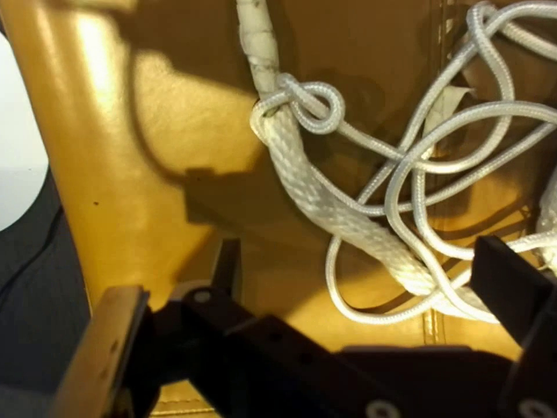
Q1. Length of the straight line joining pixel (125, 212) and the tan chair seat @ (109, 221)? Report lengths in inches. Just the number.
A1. 0.4

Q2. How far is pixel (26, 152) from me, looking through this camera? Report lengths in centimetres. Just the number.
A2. 96.4

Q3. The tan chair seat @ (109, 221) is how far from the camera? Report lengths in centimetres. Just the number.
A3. 24.8

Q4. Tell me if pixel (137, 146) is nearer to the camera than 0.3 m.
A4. yes

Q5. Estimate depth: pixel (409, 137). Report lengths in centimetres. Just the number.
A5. 22.4

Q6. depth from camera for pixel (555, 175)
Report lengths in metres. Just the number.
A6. 0.221

